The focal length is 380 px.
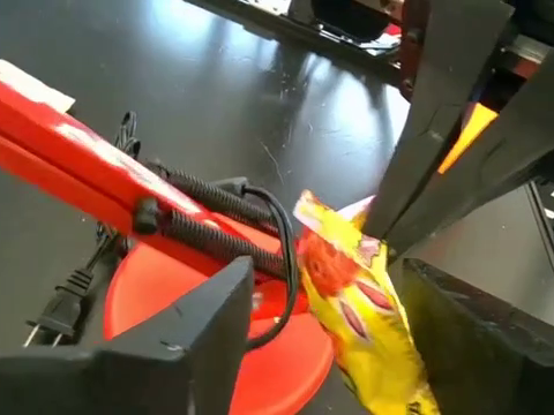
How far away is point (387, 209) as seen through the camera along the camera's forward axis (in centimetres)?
11.2

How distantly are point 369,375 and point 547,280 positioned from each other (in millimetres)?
374

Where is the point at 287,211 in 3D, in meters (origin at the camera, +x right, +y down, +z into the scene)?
(0.010, 0.004, 0.333)

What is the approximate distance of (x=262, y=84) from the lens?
45.4 centimetres

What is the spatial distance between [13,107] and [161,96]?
31.6cm

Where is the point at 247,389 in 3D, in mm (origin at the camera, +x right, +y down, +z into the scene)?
(-16, 97, 197)

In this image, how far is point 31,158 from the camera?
93 mm

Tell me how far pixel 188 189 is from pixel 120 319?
0.116 meters

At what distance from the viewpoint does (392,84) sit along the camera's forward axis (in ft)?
1.840

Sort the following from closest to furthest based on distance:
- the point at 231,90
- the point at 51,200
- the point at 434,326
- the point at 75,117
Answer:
the point at 434,326, the point at 51,200, the point at 75,117, the point at 231,90

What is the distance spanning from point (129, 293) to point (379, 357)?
16.4cm

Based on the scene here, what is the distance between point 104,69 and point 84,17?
4.03 inches

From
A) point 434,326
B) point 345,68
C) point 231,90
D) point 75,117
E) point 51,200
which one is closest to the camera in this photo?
point 434,326

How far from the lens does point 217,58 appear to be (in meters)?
0.463

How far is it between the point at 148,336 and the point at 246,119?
358 mm

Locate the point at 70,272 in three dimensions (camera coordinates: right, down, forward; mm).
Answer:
(-133, 42, 242)

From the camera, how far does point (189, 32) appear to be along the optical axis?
1.581 feet

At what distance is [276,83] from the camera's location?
466mm

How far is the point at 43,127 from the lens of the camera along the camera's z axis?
0.091 metres

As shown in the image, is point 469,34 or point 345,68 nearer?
point 469,34

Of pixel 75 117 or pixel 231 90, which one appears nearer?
pixel 75 117

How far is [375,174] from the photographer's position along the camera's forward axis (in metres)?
0.407

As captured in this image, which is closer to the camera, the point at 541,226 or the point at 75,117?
the point at 75,117
